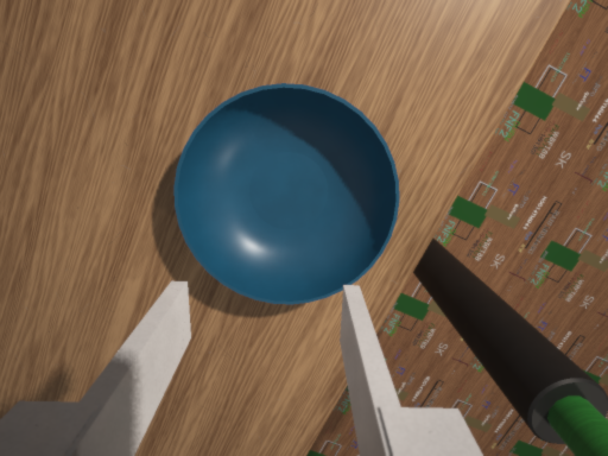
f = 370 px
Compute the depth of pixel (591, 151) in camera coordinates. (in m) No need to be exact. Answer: 0.98m.
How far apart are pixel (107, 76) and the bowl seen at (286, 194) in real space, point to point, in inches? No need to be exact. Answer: 7in.
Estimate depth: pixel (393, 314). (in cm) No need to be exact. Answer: 111cm.
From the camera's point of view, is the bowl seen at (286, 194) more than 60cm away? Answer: No.
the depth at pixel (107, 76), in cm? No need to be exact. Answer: 32cm.
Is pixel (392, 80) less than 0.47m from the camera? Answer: Yes.
